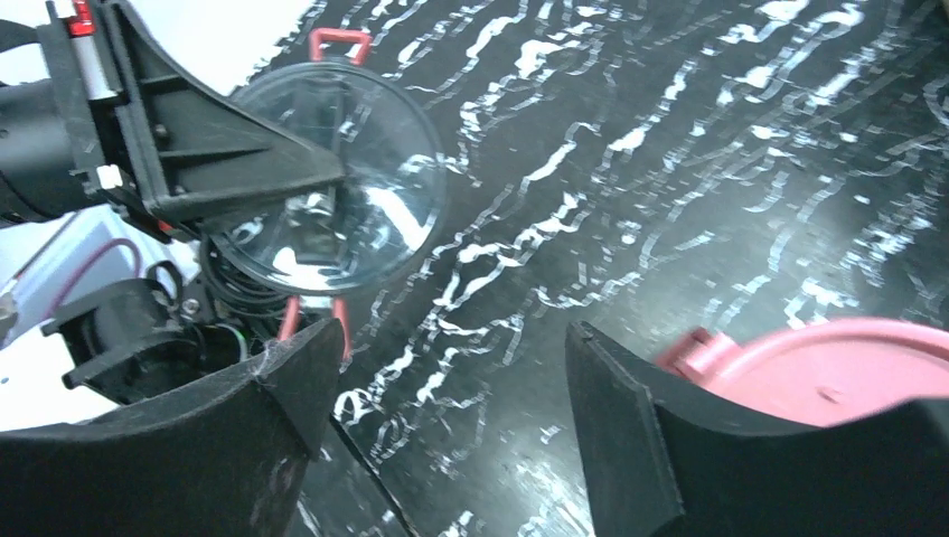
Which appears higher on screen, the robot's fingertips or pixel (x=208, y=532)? In the photo, the robot's fingertips appear higher than pixel (x=208, y=532).
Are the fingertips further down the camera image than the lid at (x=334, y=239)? Yes.
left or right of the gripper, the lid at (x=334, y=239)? Looks like left.
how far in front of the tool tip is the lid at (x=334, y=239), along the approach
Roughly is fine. 0.10 m along the approach axis.
